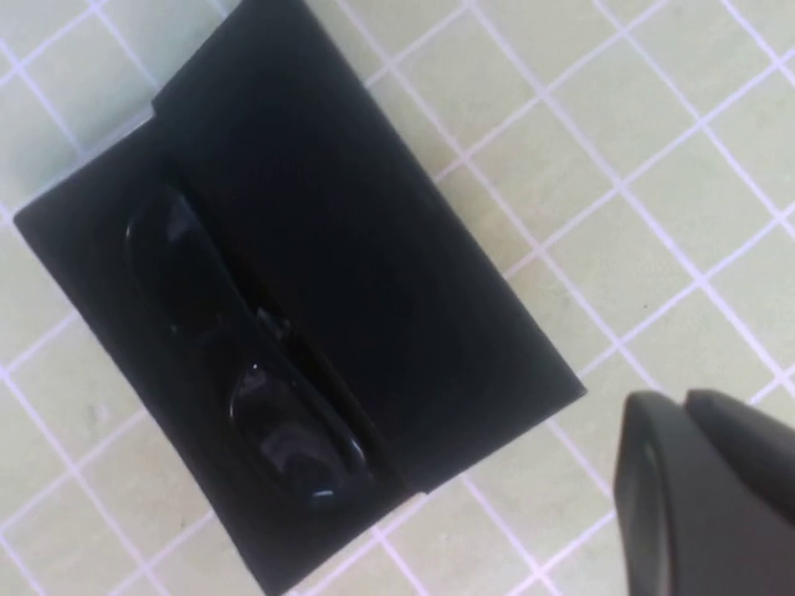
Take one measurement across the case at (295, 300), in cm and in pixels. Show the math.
Physical span ≈ 16.0 cm
Edges: (157, 96), (425, 492)
Span in the image = sqrt((425 - 157)^2 + (492 - 96)^2) = 478 px
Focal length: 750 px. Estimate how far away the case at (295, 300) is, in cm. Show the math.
Depth = focal length * physical span / span in the image = 750 * 16.0 / 478 = 25.1 cm
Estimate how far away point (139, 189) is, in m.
0.269
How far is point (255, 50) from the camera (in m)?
0.246
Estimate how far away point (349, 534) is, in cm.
25.5
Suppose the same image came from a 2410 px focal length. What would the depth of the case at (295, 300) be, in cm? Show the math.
Depth = focal length * physical span / span in the image = 2410 * 16.0 / 478 = 80.7 cm
